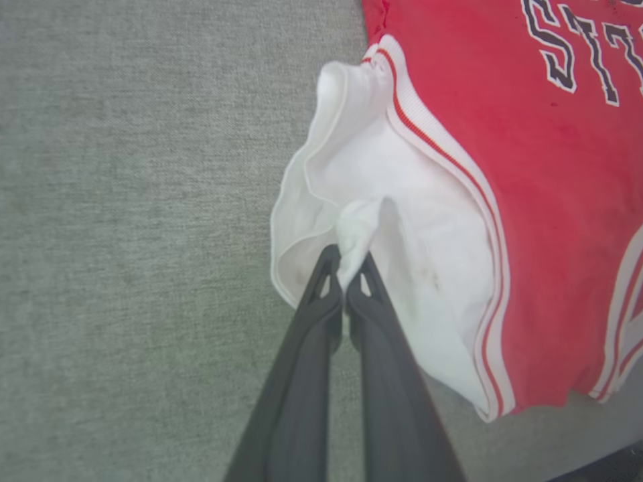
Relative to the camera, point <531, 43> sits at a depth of 6.3in.
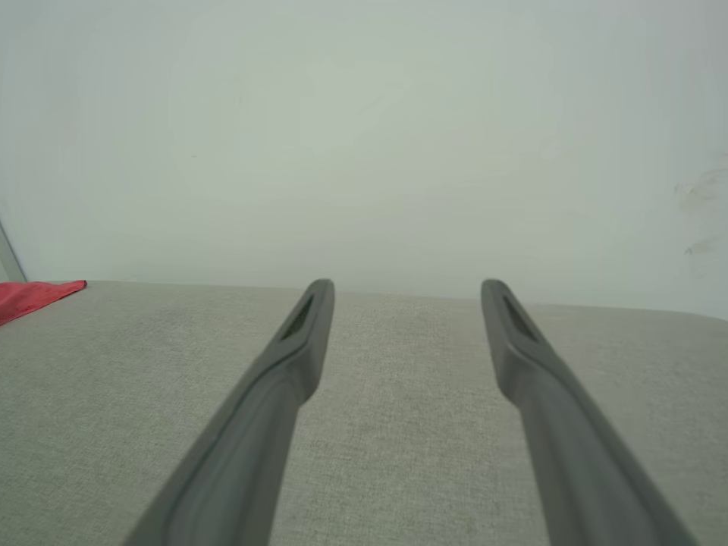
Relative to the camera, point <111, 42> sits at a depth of 25.3in.
